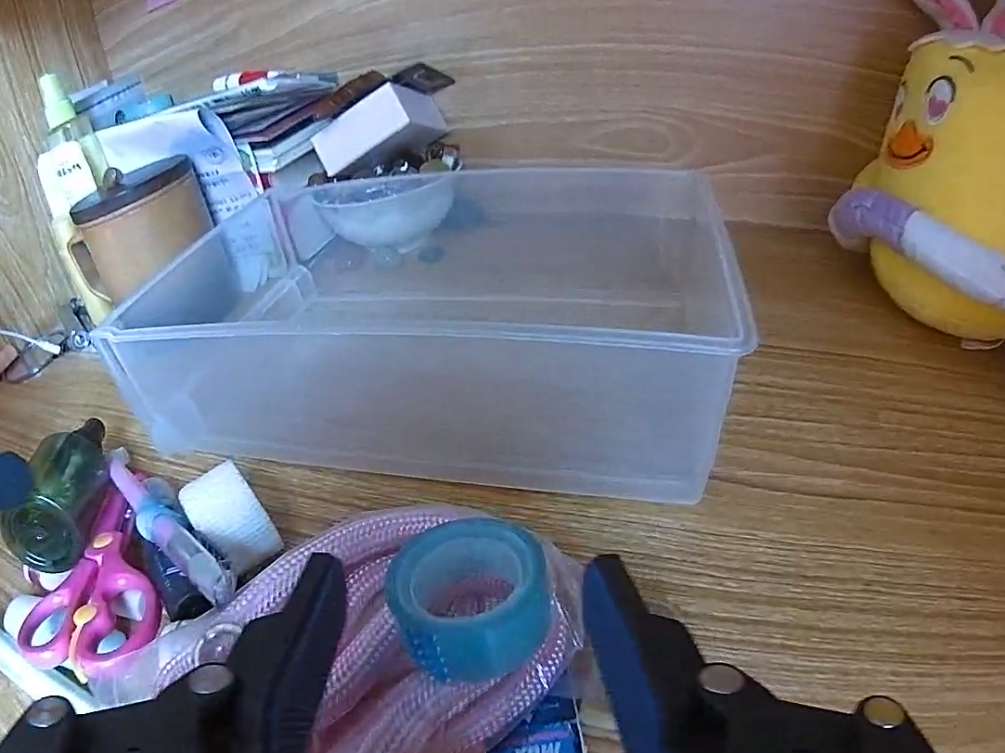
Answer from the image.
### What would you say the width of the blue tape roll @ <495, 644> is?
From the image, the width of the blue tape roll @ <495, 644> is estimated at 3.6 cm.

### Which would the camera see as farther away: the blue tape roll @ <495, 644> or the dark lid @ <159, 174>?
Out of the blue tape roll @ <495, 644> and the dark lid @ <159, 174>, the one further from the camera is the dark lid.

